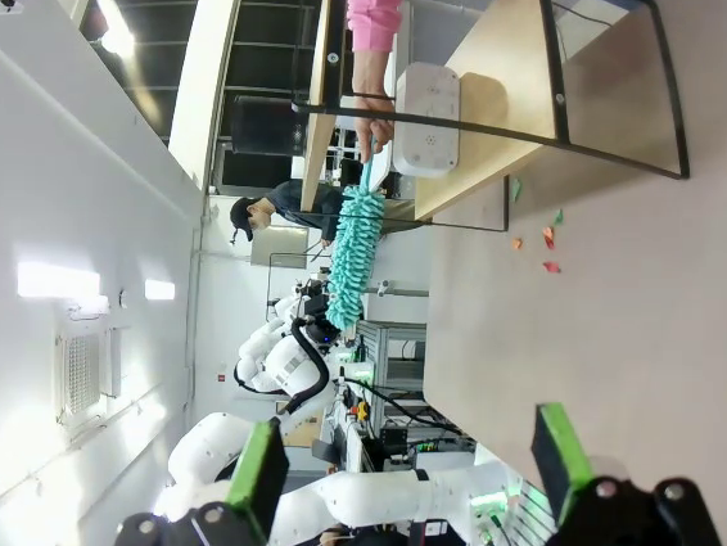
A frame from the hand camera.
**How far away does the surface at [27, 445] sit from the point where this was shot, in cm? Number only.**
185.0

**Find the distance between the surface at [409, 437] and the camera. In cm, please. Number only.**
231.2

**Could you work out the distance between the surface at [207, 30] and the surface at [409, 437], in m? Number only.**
5.537

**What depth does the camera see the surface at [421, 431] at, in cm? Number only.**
231.5

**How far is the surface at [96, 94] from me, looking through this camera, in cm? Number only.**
242.9

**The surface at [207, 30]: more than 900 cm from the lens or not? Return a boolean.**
false

